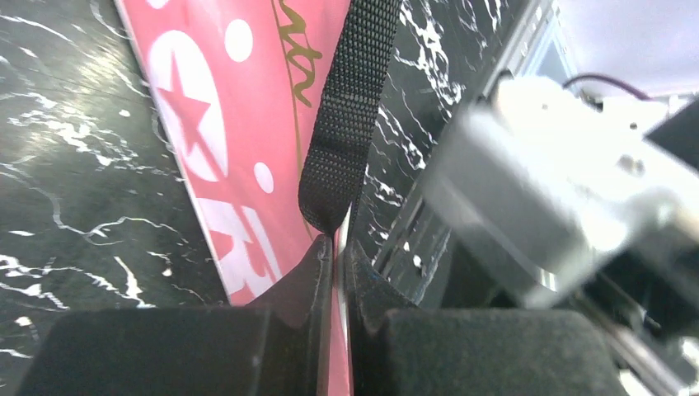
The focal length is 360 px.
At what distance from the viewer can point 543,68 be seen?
0.618m

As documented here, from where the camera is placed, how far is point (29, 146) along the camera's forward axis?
0.751 ft

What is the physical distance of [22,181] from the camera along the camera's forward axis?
0.228 m

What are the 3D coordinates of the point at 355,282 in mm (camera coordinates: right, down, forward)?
(3, 21, 94)

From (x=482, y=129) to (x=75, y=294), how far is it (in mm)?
293

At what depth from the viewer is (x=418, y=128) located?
1.460 feet

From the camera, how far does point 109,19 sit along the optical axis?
24.7cm

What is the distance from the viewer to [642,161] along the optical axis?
0.229 ft

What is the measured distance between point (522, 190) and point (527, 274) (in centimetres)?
1.8

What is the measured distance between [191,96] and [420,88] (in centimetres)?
27.7

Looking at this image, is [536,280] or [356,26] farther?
[356,26]

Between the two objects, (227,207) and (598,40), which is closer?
(227,207)

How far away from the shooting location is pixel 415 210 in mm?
461

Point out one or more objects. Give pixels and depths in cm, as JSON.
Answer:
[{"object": "black strap", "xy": [349, 108], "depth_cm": 13.3}]

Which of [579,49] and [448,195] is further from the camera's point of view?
[579,49]

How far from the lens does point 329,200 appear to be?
14.3 centimetres

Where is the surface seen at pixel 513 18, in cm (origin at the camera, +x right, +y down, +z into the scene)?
(26.4, -28.4, 54.8)
